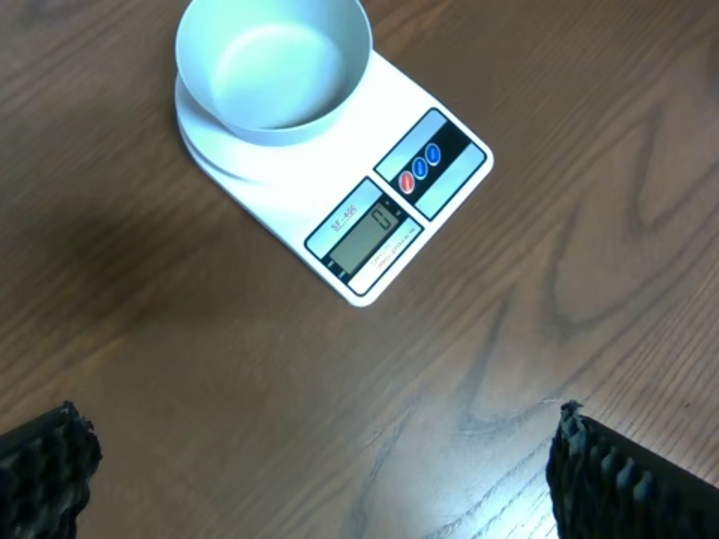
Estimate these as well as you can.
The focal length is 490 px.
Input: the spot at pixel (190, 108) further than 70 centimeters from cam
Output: no
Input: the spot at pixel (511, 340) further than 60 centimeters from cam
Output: no
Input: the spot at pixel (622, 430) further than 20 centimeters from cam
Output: yes
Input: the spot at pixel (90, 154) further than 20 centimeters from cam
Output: yes
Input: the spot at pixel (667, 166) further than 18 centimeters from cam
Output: yes
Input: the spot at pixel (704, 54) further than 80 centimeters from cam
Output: no
